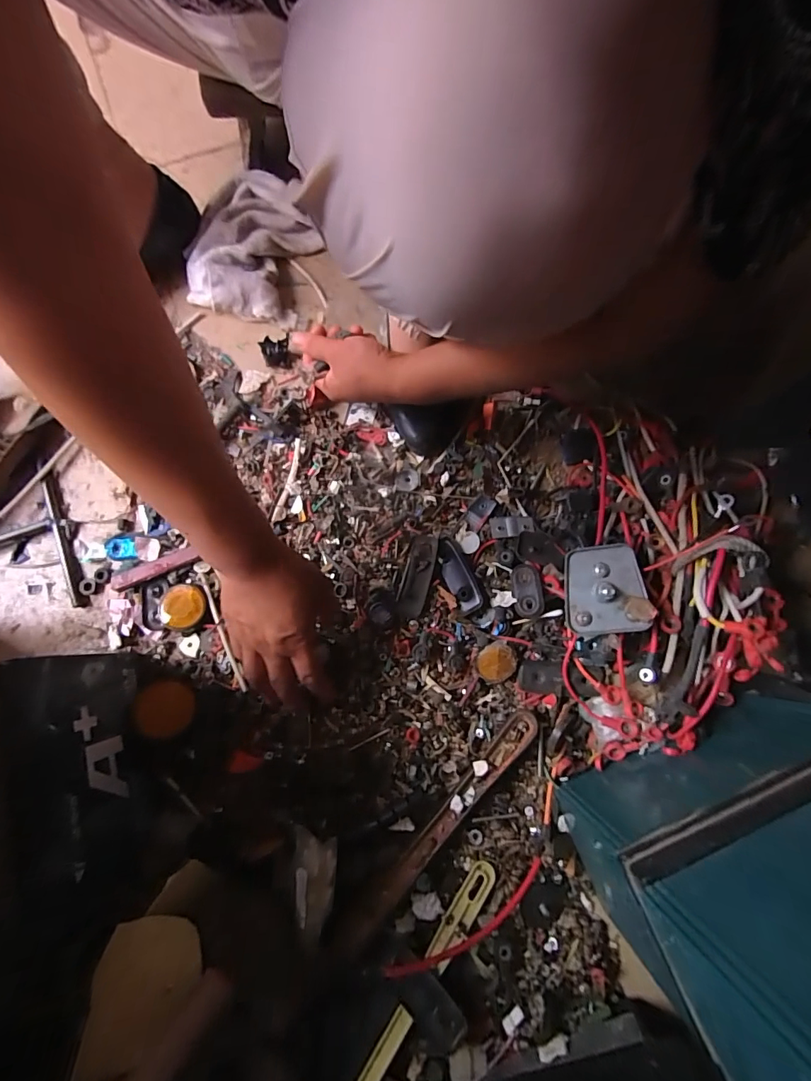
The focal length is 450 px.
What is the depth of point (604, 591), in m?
0.402
